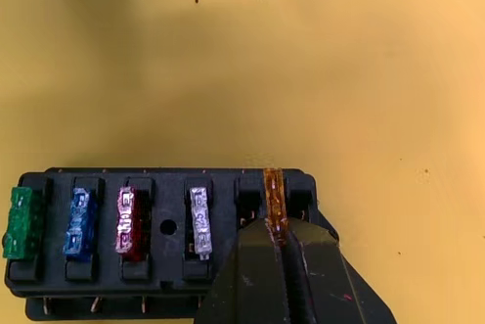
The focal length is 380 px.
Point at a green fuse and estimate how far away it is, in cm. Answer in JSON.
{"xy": [22, 239], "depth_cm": 9.7}
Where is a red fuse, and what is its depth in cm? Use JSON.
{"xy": [130, 241], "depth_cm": 9.9}
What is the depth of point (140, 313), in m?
0.115
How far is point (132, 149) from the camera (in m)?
0.139
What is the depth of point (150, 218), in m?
0.110
